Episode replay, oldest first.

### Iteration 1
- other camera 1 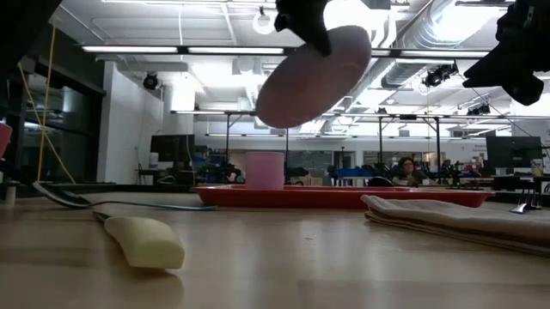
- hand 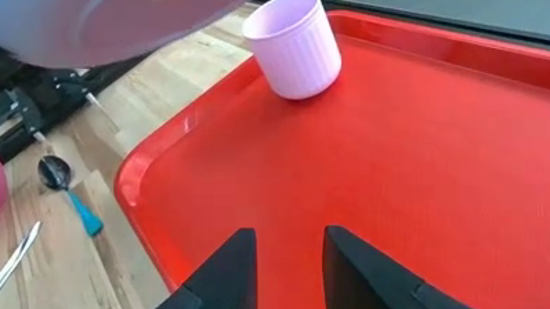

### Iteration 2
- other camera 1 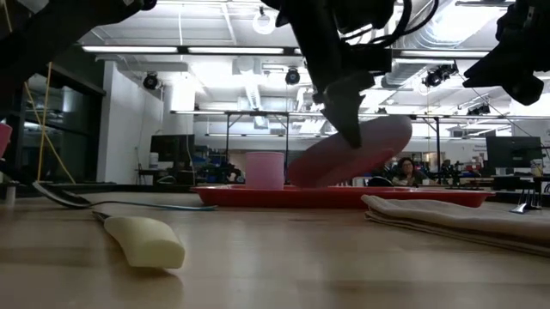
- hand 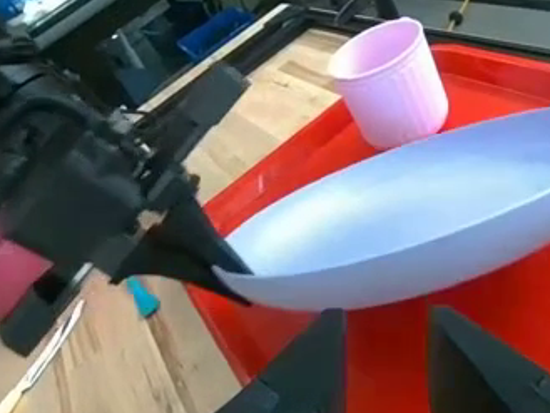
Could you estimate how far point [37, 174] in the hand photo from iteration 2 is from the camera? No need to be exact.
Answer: 239 millimetres
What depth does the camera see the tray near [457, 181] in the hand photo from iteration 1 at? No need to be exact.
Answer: 347 millimetres
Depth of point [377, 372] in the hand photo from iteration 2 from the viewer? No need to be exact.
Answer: 332 millimetres
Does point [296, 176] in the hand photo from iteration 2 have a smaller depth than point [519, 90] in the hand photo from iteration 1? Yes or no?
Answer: No
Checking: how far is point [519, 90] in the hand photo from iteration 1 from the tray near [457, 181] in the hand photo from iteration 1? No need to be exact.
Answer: 107 millimetres
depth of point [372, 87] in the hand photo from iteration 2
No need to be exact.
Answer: 436 millimetres
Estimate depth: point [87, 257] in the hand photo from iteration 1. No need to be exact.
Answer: 459 millimetres
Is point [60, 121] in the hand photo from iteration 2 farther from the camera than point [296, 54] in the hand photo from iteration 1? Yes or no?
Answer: No
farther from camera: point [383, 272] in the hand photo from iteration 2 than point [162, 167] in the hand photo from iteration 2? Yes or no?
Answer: No
